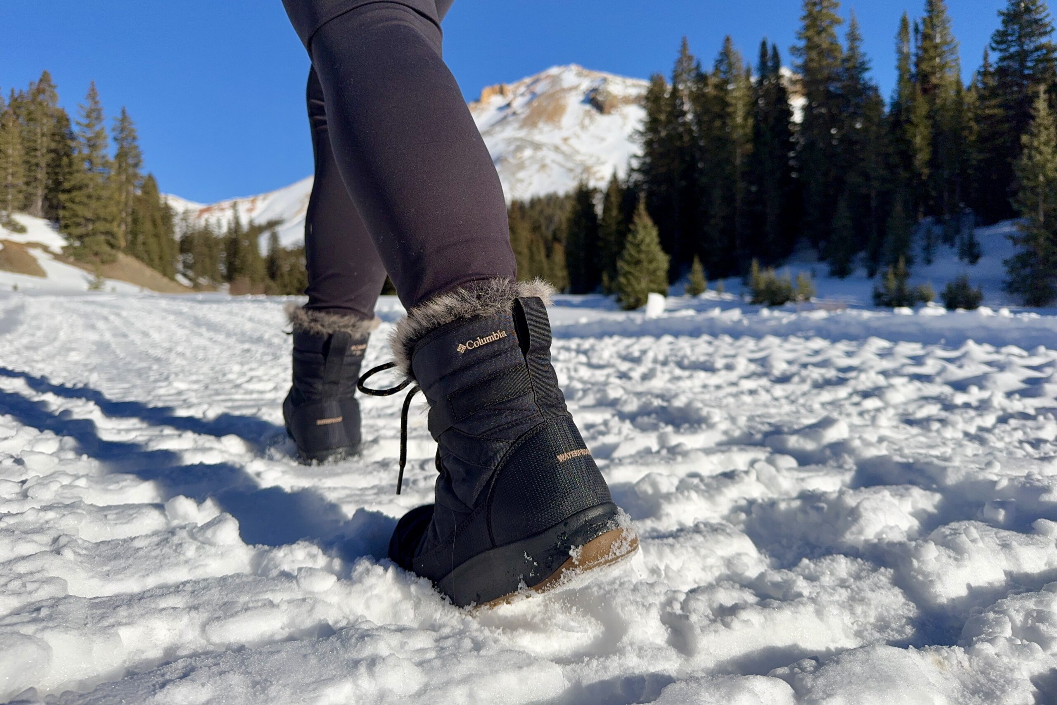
camera to the boot lace loop at pixel (402,412) distance pls
Use centimeters. Leave out the unit.
=> 61.0
Is the camera more than 100 cm away from the black snow boot at pixel (501,450)?
=> No.
Compute the depth of point (340,93) in camera coordinates. Use centimeters. Leave out the unit.
=> 57.0
Tell me the distance between the boot lace loop at pixel (402,412) and the black snow boot at pixel (501,450). Use centimeters. Leave out the unit.
=> 11.0
Let me know the depth of point (454,374). Use centimeters. Leave out the unit.
=> 55.5
is point (480,388) further away than 39 cm from cam
=> Yes.
Guess how far point (359,53) is from the lens. Use centimeters. Leave out the unit.
=> 56.8
